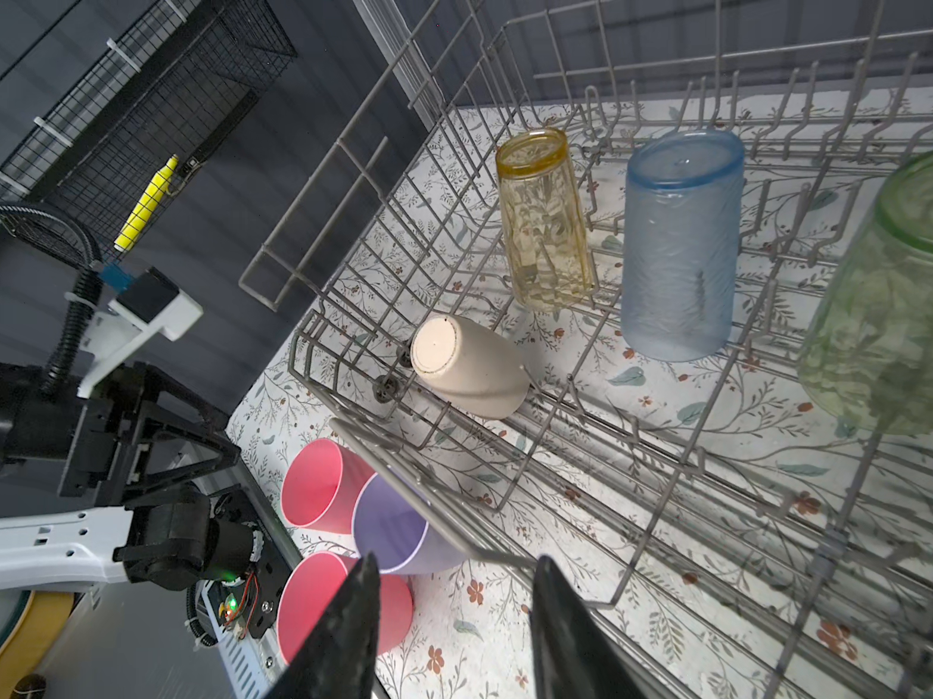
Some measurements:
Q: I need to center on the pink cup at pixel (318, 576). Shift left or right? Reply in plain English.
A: With respect to the fingers, the pink cup at pixel (318, 576) is located on the left.
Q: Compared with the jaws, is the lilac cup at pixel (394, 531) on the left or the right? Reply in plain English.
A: Relative to my fingers, the lilac cup at pixel (394, 531) is on my left.
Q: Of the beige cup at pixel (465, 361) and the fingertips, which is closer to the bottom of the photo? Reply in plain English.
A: The fingertips are nearer the bottom of the photo than the beige cup at pixel (465, 361).
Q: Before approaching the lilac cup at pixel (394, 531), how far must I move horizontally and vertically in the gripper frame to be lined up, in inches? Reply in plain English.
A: Aligning the claw with the lilac cup at pixel (394, 531) in the tool frame takes 2.4 inches left and 8.5 inches down.
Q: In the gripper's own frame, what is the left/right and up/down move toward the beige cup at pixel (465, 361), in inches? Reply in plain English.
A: The alignment correction needed for the beige cup at pixel (465, 361) in the gripper's own frame is 0.1 inches right and 2.3 inches down.
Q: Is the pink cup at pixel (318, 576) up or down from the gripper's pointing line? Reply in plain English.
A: In the gripper frame, the vertical direction toward the pink cup at pixel (318, 576) is down.
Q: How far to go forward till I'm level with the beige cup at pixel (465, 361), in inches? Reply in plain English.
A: The forward distance from the fingertips along the approach axis to the beige cup at pixel (465, 361) is 8.4 inches.
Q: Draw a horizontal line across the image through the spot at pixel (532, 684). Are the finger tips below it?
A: No.
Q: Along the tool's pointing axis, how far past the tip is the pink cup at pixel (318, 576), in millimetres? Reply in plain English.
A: The gripper's remaining advance to be level with the pink cup at pixel (318, 576) is 175 millimetres.
